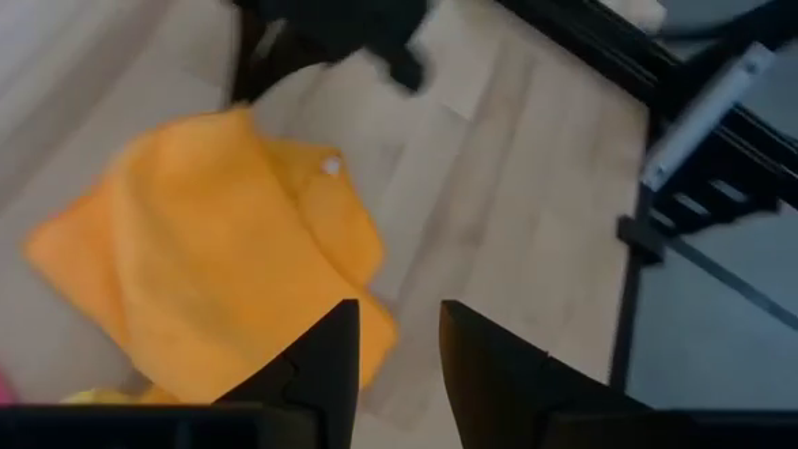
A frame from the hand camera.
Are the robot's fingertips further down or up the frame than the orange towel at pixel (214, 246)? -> Down
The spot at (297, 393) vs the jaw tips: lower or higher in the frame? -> Lower
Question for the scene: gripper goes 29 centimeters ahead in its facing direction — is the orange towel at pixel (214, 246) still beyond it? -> Nope
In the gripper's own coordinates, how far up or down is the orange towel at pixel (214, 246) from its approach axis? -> 4.2 centimeters down
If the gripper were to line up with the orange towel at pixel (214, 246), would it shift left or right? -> Left!
